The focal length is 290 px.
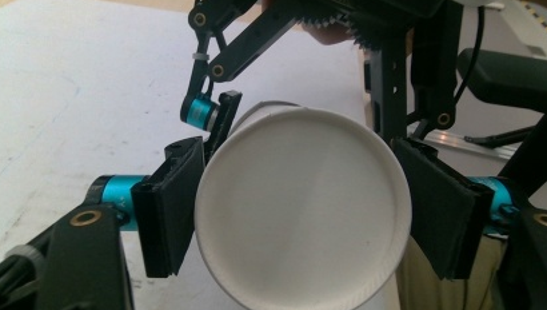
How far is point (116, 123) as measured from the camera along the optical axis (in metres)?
0.274

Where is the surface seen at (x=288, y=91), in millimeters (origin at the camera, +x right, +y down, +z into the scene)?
(17, -73, 333)

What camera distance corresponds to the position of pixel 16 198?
0.215 metres

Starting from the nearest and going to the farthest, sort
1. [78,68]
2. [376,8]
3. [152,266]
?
1. [152,266]
2. [376,8]
3. [78,68]

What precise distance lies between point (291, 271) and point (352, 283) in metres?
0.016

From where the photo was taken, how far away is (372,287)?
7.6 cm

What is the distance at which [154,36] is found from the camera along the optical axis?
384mm

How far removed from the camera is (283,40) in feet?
1.348

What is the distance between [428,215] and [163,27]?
42.7cm

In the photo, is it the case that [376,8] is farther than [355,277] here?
Yes

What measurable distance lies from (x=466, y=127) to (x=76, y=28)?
4.820 ft

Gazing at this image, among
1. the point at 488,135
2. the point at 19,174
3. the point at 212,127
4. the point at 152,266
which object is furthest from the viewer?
the point at 488,135

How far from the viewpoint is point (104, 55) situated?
34.5cm

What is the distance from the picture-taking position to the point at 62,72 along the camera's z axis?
1.038ft

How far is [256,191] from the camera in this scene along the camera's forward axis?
75 mm

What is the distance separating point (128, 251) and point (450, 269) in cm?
19.5

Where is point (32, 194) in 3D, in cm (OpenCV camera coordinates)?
(-18.4, 3.0, 21.8)

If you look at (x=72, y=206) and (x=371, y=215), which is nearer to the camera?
(x=371, y=215)

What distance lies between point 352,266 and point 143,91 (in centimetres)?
29.8

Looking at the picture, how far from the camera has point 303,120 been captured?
7.3 cm

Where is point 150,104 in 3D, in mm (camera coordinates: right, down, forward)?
(-127, -52, 296)

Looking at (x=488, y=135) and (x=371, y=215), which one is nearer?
(x=371, y=215)

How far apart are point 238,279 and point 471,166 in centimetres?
136.0
